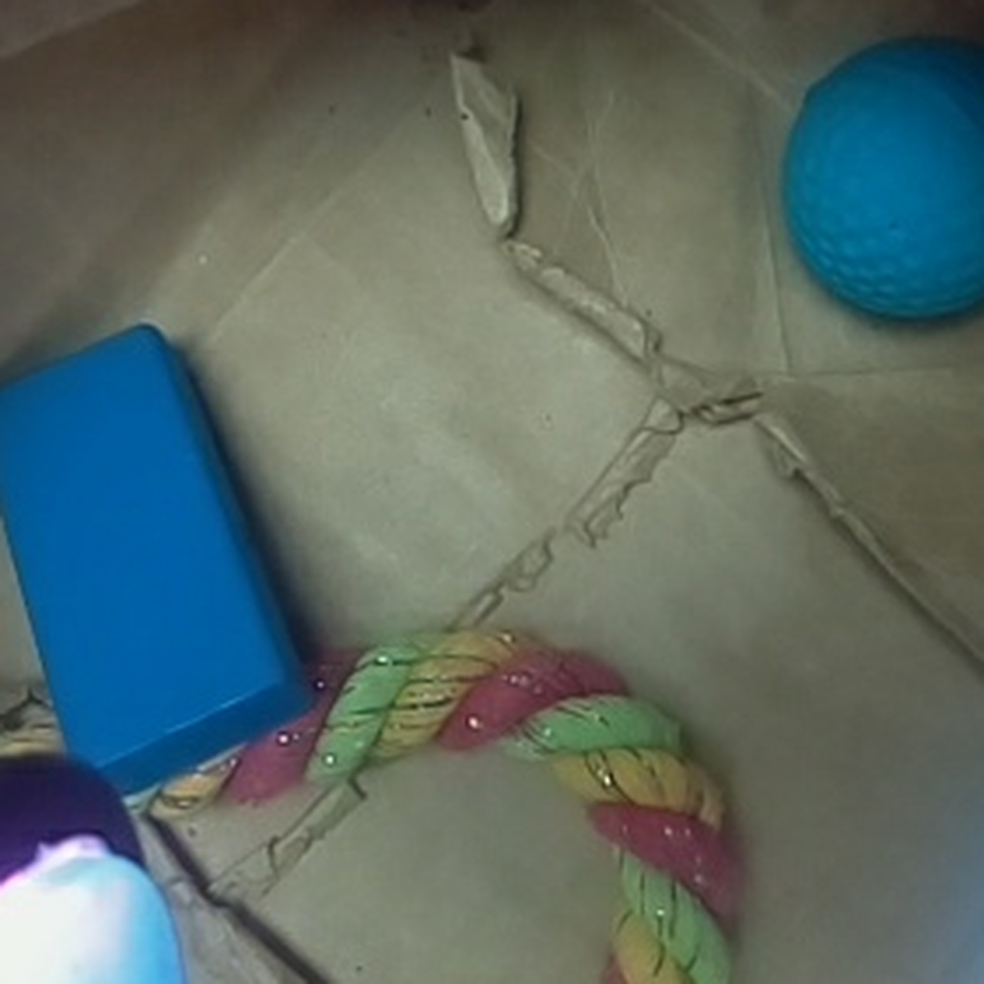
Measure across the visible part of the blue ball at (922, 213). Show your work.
True span ~ 4.0 cm
Endpoints: (922, 36), (922, 320)
Span in the image = 320 - 36 = 284 px
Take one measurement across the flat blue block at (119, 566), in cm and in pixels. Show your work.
True span ~ 3.1 cm
Endpoints: (25, 600), (246, 521)
Span in the image = sqrt((246 - 25)**2 + (600 - 521)**2) = 235 px
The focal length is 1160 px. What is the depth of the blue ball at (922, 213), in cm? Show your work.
Distance = focal length * true span / span in the image = 1160 * 4.0 / 284 = 16.3 cm
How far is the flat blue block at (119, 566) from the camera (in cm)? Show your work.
Distance = focal length * true span / span in the image = 1160 * 3.1 / 235 = 15.3 cm
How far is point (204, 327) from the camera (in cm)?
18.2
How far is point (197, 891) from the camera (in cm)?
16.9
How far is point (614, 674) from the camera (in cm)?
17.0
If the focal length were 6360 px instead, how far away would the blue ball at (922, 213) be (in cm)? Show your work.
Distance = focal length * true span / span in the image = 6360 * 4.0 / 284 = 89.6 cm
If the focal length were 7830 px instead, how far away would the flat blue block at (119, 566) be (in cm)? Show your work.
Distance = focal length * true span / span in the image = 7830 * 3.1 / 235 = 103.3 cm
